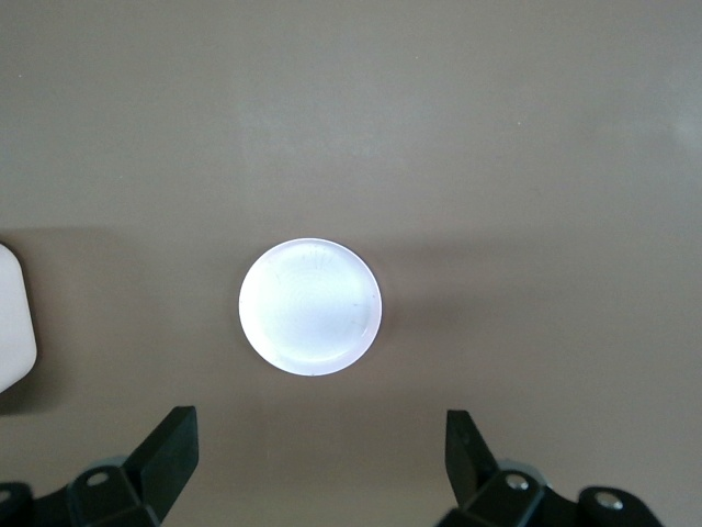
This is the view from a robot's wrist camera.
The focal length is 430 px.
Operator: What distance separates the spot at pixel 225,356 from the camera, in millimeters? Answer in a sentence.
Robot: The spot at pixel 225,356 appears at a camera distance of 585 mm.
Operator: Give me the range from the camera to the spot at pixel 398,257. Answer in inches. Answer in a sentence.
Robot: Relative to the camera, the spot at pixel 398,257 sits at a depth of 22.0 in.
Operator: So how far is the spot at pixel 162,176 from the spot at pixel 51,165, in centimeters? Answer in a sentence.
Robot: A string stretched from the spot at pixel 162,176 to the spot at pixel 51,165 would measure 14.4 cm.
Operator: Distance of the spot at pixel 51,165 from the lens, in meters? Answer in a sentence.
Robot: In camera coordinates, the spot at pixel 51,165 has a depth of 0.539 m.
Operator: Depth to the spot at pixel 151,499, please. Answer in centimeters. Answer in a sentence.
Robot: Relative to the camera, the spot at pixel 151,499 sits at a depth of 11.8 cm.
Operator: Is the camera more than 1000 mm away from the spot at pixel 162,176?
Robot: no
